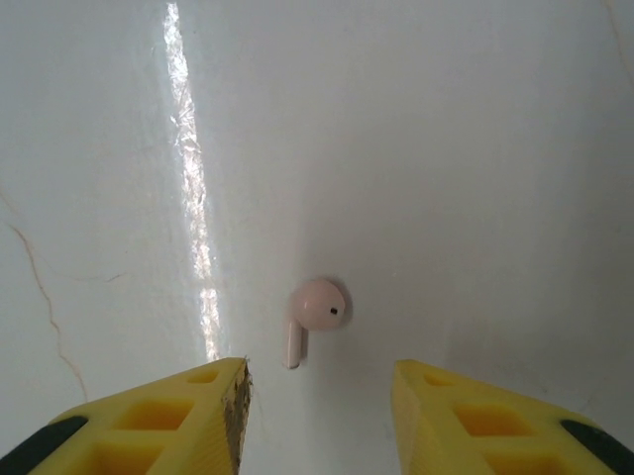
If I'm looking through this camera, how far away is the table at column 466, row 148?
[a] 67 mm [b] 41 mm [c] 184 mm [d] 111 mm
[d]
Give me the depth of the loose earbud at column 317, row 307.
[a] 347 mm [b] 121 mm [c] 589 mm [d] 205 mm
[b]
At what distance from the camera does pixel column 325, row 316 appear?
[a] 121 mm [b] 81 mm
[a]
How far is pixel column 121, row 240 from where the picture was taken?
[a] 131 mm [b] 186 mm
[a]
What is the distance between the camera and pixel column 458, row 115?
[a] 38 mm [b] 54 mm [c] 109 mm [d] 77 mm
[c]
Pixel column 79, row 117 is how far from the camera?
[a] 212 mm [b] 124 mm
[b]
